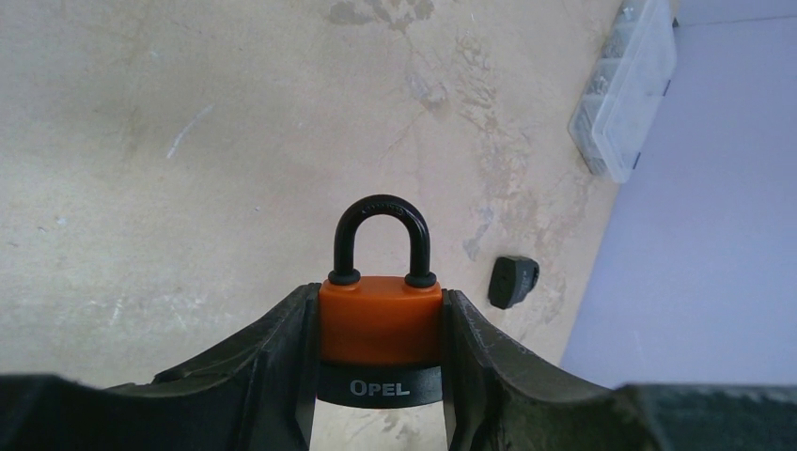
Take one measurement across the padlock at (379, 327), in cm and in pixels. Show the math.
True size ≈ 7.2 cm
Endpoints: (379, 194), (379, 408)
Size in pixels = 408 − 194 = 214 px
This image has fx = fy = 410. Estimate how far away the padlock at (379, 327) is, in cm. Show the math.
Depth = focal length × true size / size in pixels = 410 × 7.2 / 214 = 13.8 cm
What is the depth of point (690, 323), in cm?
59.5
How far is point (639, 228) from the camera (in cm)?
66.8
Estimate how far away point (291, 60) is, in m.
0.237
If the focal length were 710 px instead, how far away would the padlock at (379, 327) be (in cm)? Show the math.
Depth = focal length × true size / size in pixels = 710 × 7.2 / 214 = 23.9 cm
